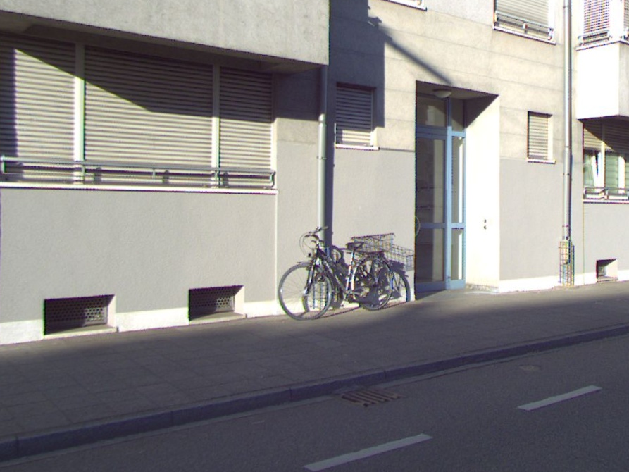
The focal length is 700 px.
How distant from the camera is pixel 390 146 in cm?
989

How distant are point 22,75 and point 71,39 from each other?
0.60 meters

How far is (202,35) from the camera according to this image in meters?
7.38

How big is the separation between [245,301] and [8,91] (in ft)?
11.2

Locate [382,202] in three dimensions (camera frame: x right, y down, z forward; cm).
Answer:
(98, -45, 984)

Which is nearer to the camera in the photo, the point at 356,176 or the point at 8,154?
the point at 8,154

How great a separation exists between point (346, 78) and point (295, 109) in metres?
0.92

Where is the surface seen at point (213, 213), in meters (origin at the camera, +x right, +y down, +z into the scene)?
(-1.17, -0.26, 8.51)

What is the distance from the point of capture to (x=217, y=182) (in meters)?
8.61

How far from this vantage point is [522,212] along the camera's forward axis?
453 inches

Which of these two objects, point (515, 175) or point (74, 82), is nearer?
point (74, 82)

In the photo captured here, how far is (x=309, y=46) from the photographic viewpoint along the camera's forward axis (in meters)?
8.09

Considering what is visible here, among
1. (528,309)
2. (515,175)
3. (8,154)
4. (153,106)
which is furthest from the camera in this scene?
(515,175)

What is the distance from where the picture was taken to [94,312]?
8054 millimetres

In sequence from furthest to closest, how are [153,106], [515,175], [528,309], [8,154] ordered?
[515,175] → [528,309] → [153,106] → [8,154]

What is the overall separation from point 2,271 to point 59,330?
0.80 meters

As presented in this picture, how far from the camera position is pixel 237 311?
880 cm

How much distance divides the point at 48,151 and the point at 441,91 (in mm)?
5947

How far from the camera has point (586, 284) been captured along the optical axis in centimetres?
1201

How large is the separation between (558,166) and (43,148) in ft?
27.6

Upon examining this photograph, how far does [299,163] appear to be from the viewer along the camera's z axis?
9.08 meters

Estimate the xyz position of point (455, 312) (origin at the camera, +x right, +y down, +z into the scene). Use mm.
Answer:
(1842, 960, 9007)

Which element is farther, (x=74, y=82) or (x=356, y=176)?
(x=356, y=176)
